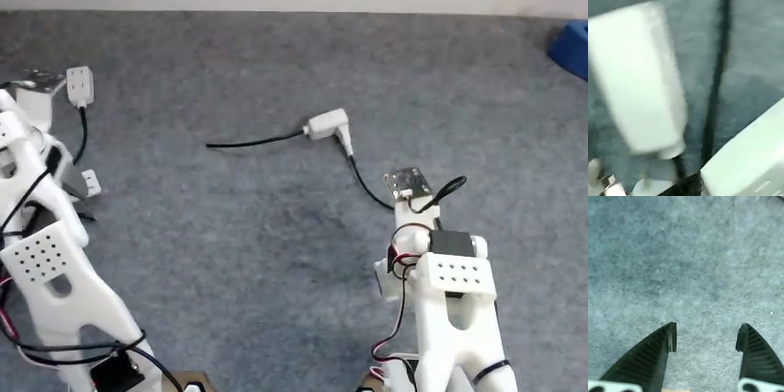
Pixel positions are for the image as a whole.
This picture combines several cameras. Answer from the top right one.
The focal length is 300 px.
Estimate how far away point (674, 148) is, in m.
0.11
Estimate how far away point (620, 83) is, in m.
0.10
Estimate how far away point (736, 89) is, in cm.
12.5
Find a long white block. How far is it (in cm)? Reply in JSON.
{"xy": [634, 78], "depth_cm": 9.6}
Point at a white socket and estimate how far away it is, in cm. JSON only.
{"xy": [765, 158], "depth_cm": 10.3}
